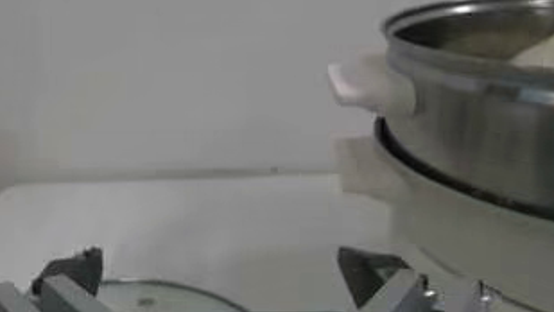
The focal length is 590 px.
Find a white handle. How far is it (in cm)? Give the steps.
Position in the image: (368, 86)
Edge pixels: (332, 85), (413, 85)
Apparent size = 413 − 332 = 81 px
Physical size ≈ 4.7 cm
Distance from the camera = focal length × physical size / apparent size = 590 × 4.7 / 81 = 34.2 cm
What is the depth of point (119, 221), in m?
0.63
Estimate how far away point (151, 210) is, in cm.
64.7
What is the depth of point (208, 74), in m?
0.69
